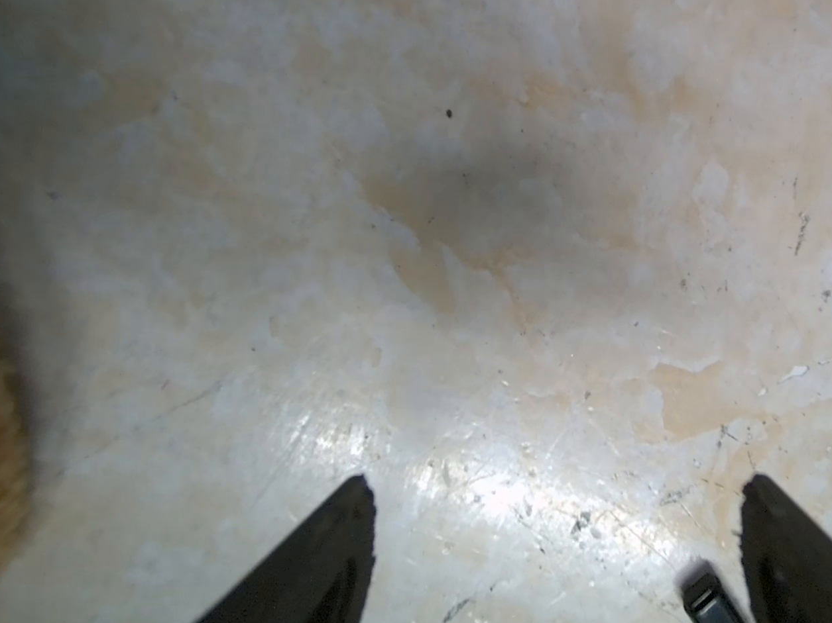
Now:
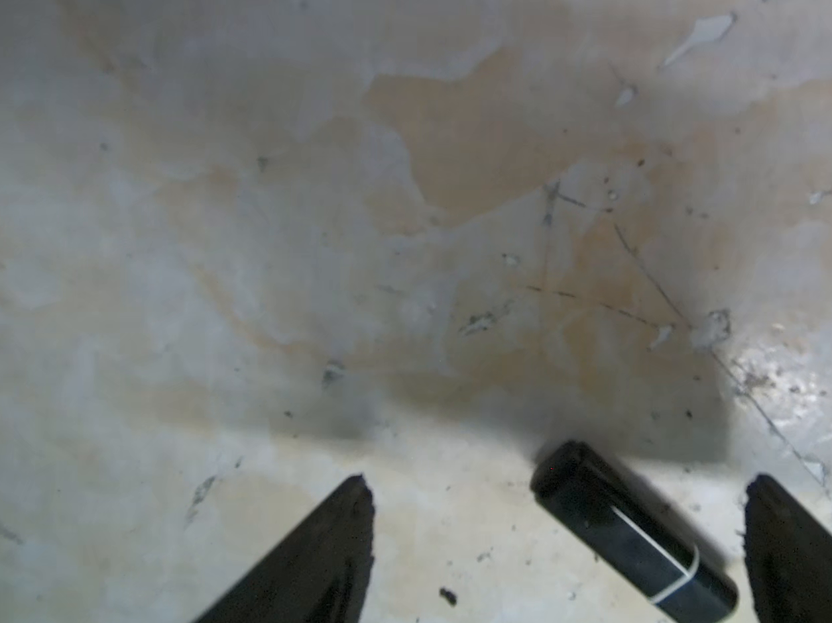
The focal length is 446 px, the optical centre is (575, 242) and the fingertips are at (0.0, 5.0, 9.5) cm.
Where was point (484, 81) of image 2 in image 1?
[707, 374]
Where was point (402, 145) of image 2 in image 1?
[661, 398]
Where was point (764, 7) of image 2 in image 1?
[818, 366]
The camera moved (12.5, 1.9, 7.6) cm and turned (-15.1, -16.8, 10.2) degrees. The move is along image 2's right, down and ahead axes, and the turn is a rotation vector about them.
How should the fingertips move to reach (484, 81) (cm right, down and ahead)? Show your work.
In image 1: (707, 374)
Lens distortion: small
With the camera's turn undone = (707, 374) rotated by (15.1, 16.8, -10.2) degrees = (873, 222)
Shift in x = 873 - 484 = 389 px
Pixels from centre = 873 - 575 = 298 px
Depth = (focal length × move right - pixels from centre × move ahead) / shift = (446 × 12.5 - 298 × 7.6) / 389 = (5575 - 2264.8) / 389 = 3310.2 / 389 = 8.5 cm
Right of the camera ≈ -1.7 cm
Down from the camera ≈ -2.9 cm
From the fingertips = (right, down, depth) - fingertips = (-1.7, -2.9, 8.5) - (0.0, 5.0, 9.5) = (-1.7, -7.9, -1.0) cm
Between the fingers? no
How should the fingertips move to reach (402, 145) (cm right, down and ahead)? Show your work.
In image 1: (661, 398)
Lens distortion: small
With the camera's turn undone = (661, 398) rotated by (15.1, 16.8, -10.2) degrees = (819, 254)
Shift in x = 819 - 402 = 417 px
Pixels from centre = 819 - 575 = 244 px
Depth = (focal length × move right - pixels from centre × move ahead) / shift = (446 × 12.5 - 244 × 7.6) / 417 = (5575 - 1854.4) / 417 = 3720.6 / 417 = 8.9 cm
Right of the camera = (x - centre x) × depth / focal length = (402 - 575) × 8.9 / 446 = -3.5 cm
Down from the camera = (y - centre y) × depth / focal length = (145 - 242) × 8.9 / 446 = -1.9 cm
From the fingertips = (right, down, depth) - fingertips = (-3.5, -1.9, 8.9) - (0.0, 5.0, 9.5) = (-3.5, -6.9, -0.6) cm
Between the fingers? no
